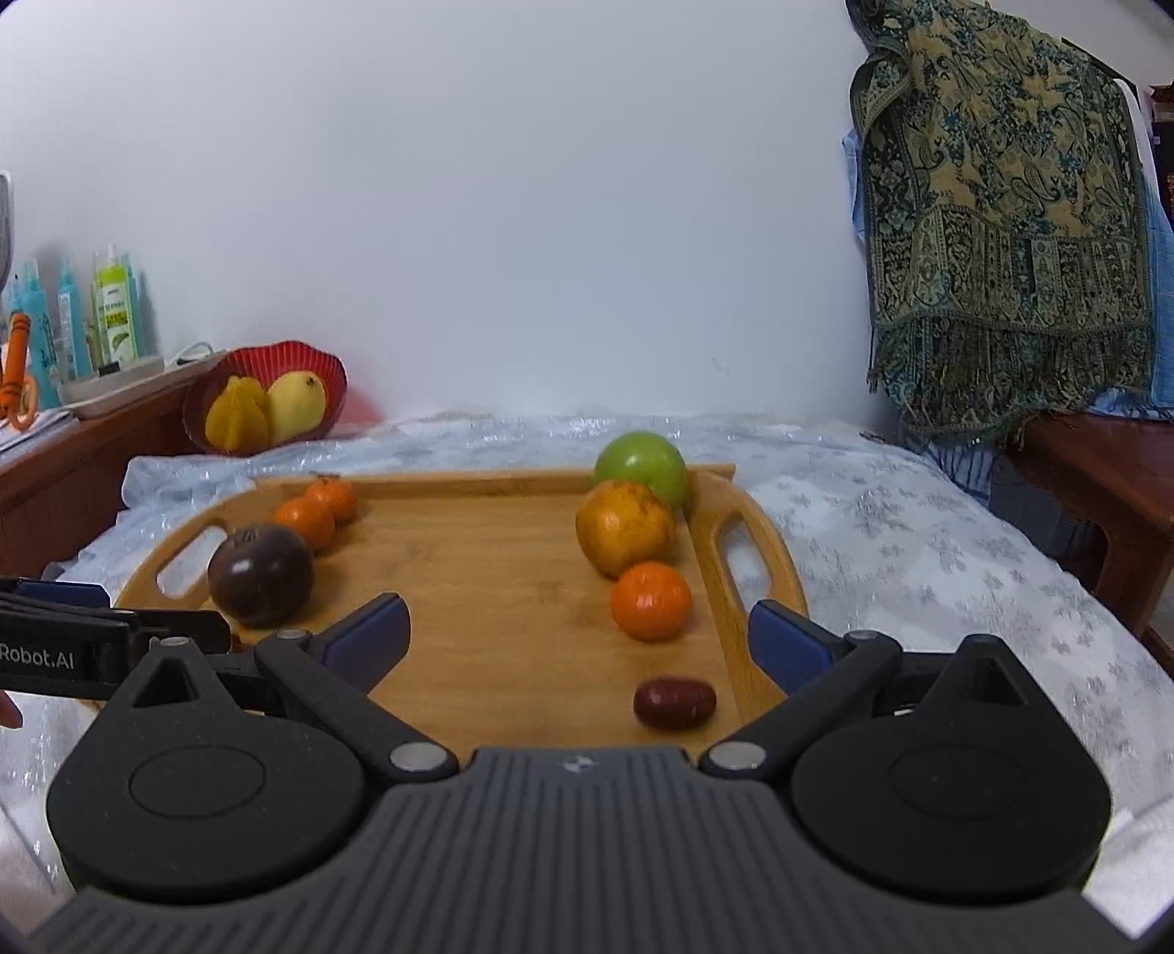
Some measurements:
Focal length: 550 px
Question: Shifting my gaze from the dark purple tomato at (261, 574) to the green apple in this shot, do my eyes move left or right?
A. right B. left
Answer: A.

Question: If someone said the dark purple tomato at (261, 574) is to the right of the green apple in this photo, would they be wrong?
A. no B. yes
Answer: B.

